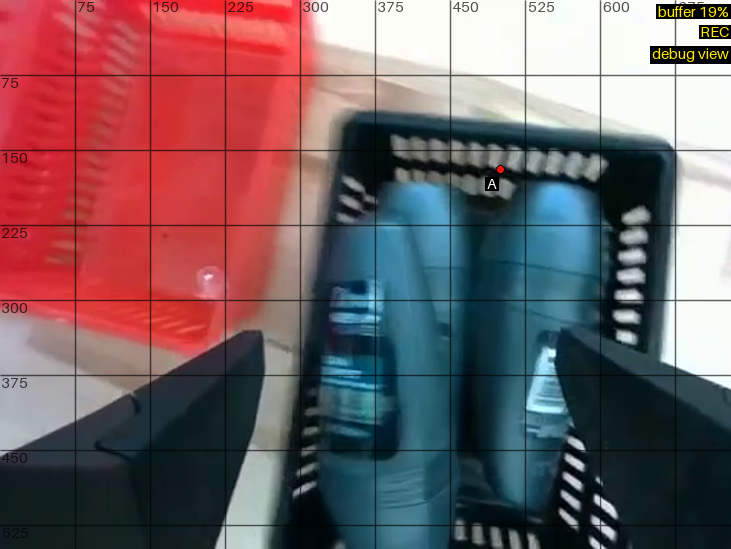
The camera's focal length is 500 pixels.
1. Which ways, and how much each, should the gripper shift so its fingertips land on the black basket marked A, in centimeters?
right: 3.5, then up: 2.7, then forward: 8.9
